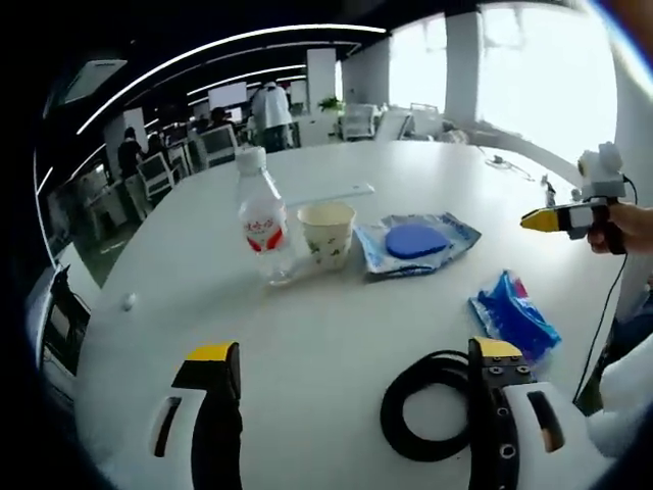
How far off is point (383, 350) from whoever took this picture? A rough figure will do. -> Depth: 0.21 metres.
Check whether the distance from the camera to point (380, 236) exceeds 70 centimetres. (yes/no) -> No.
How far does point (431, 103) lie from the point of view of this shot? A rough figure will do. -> About 2.62 metres.
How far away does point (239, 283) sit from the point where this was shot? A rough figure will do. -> Looks like 0.29 metres.
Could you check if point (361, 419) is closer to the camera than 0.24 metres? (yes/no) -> Yes.
